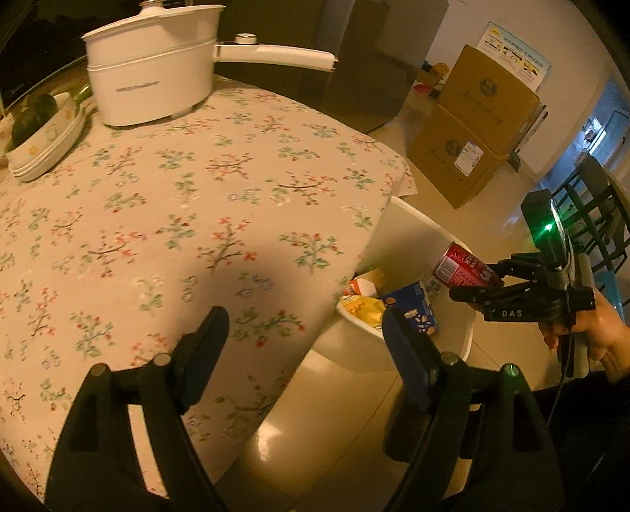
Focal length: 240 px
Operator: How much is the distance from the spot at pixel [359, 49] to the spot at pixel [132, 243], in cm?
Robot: roughly 58.5 cm
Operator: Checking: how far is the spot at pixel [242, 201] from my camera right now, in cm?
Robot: It's about 23.4 cm away.
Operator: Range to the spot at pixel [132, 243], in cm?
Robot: The spot at pixel [132, 243] sits about 18.4 cm away.
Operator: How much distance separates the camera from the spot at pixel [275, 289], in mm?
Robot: That's 193 mm.
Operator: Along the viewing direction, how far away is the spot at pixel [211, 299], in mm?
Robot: Around 177 mm.
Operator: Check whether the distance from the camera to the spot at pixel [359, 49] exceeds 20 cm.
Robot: yes
